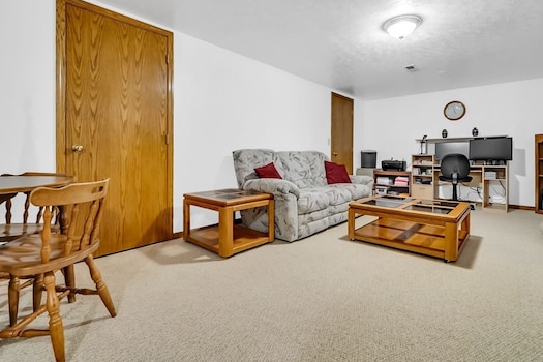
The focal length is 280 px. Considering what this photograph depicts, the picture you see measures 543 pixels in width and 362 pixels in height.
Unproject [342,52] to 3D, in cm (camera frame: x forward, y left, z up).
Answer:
(346, -92, 165)

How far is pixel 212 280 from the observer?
206 centimetres

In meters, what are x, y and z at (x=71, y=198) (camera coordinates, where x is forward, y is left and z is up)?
(1.23, 0.84, -0.07)

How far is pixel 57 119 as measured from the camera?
89.6 inches

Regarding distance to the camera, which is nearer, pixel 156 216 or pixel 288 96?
pixel 156 216

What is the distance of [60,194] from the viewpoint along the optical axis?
119 cm

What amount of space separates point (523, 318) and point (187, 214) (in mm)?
2678

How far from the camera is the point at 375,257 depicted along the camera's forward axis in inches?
96.7

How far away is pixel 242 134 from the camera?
3774 mm

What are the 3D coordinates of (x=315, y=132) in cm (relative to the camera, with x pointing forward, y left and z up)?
(499, -81, 88)

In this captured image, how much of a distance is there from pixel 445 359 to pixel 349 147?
16.2 feet

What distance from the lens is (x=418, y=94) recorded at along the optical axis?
5591 millimetres

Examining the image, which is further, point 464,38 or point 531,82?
point 531,82

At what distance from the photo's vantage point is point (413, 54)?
345 centimetres

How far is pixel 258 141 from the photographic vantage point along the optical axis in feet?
13.2

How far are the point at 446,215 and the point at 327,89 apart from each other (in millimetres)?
3526

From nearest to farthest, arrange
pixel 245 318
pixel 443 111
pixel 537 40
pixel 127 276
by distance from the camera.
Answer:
pixel 245 318 < pixel 127 276 < pixel 537 40 < pixel 443 111

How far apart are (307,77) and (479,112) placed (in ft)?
10.7

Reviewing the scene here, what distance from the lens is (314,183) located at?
13.5ft

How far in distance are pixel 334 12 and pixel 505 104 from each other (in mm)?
4128

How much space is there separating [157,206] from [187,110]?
1.10 metres

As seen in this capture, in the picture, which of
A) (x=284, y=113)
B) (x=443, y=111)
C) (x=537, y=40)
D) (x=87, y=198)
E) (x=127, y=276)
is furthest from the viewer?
(x=443, y=111)

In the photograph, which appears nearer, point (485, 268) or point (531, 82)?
point (485, 268)
